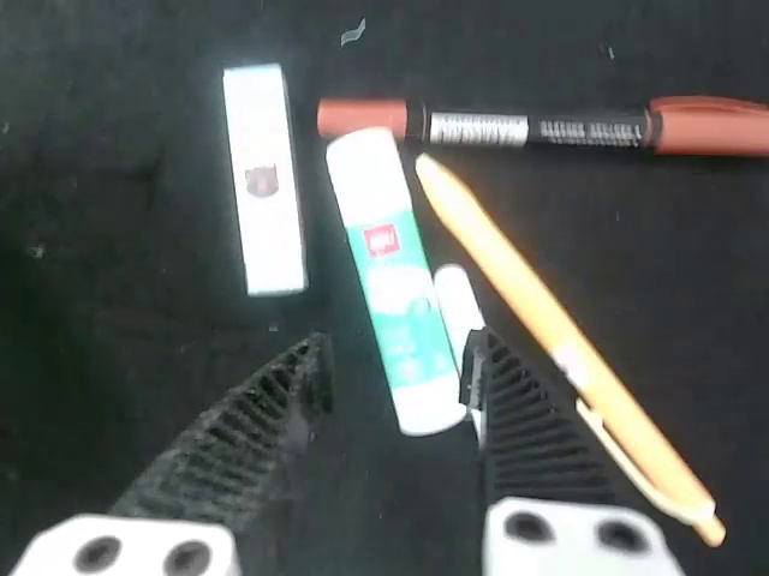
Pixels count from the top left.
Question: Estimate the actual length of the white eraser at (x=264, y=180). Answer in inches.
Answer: About 2.5 inches.

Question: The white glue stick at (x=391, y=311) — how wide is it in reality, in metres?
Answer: About 0.019 metres.

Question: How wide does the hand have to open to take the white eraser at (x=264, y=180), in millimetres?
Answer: About 17 millimetres.

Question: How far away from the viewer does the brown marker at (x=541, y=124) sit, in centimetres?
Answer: About 16.6 centimetres.

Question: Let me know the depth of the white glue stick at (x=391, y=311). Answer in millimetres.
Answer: About 151 millimetres.

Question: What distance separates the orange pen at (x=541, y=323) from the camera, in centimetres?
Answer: About 15.9 centimetres.

